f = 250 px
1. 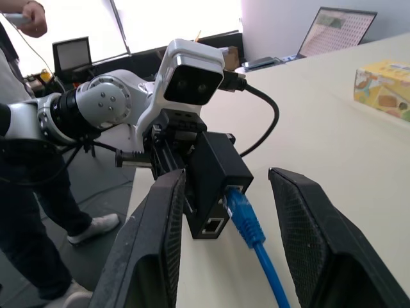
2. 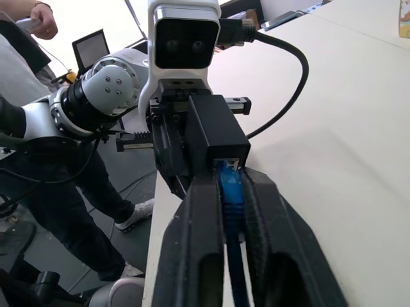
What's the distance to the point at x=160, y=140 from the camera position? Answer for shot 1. roughly 20.5 cm
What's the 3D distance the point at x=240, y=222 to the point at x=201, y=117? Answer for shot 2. roughly 5.4 cm
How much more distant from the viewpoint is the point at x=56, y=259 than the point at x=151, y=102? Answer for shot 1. roughly 74.4 cm
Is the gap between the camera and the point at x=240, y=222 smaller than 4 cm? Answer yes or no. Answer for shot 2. no
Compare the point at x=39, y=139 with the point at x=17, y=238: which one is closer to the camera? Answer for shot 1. the point at x=39, y=139
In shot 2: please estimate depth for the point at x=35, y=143 roughly 28.0 cm
